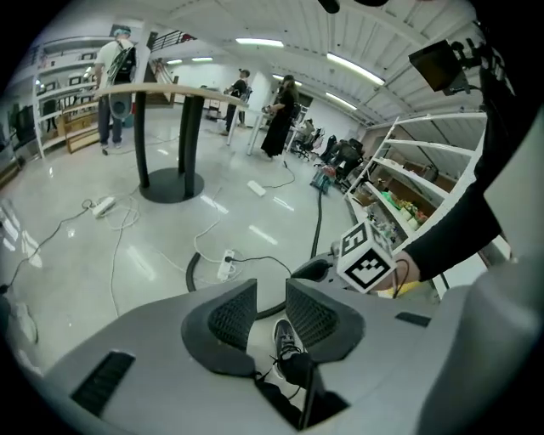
By my estimate, the hose @ [319, 225] is 137 centimeters from the camera.
From the viewpoint of this photo, the spot at pixel [274, 288] is 70 centimeters away.
Seen from the camera, the spot at pixel [213, 125] lies at a depth of 331 centimeters.
The round-based table @ [171, 183] sits deeper in the scene than the spot at pixel [162, 265], by 43 centimeters.
The camera is separated from the spot at pixel [269, 297] by 65 centimeters.
The spot at pixel [354, 253] is at a depth of 16 centimeters.
Looking at the spot at pixel [352, 217] and the spot at pixel [303, 224], what sits nearer the lens is the spot at pixel [303, 224].
From the hose @ [319, 225] to the round-based table @ [171, 183] it is 153 centimeters.
